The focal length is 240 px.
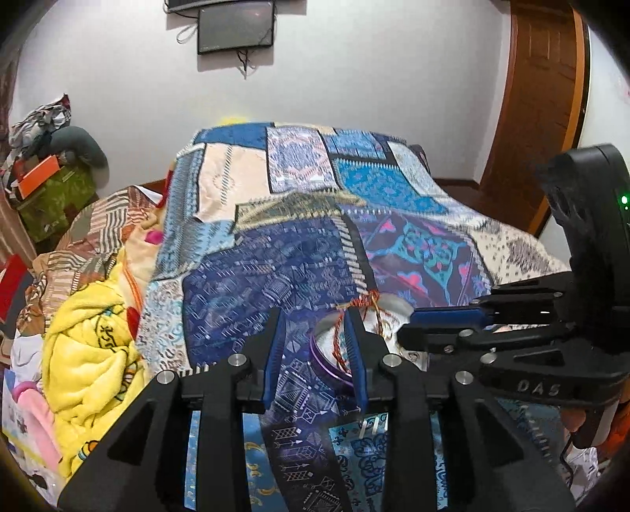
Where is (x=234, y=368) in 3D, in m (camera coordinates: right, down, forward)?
(-0.028, 0.038, 0.072)

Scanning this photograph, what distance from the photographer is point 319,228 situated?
0.300 meters

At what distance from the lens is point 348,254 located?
0.930 feet

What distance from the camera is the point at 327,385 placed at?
0.173m

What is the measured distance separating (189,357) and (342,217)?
0.834 feet

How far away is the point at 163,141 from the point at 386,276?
1435mm

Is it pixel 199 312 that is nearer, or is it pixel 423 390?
pixel 423 390

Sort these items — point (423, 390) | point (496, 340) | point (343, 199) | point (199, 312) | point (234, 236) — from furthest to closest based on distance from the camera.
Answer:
point (343, 199) > point (234, 236) > point (199, 312) > point (496, 340) > point (423, 390)

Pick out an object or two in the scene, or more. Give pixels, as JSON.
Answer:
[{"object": "wooden door", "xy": [543, 99]}, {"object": "yellow blanket", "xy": [91, 335]}]

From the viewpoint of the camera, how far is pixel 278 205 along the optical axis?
0.440 m

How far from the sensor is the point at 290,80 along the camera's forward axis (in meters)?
1.084

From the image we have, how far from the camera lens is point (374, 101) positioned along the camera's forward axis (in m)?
1.269

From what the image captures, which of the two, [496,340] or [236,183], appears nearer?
[496,340]

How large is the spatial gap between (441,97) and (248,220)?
173.7 centimetres

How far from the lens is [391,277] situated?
26.7 cm

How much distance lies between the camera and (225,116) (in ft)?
3.688

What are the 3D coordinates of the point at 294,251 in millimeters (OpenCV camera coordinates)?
(-25, -3, 277)

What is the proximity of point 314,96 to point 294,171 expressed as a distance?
0.924 meters
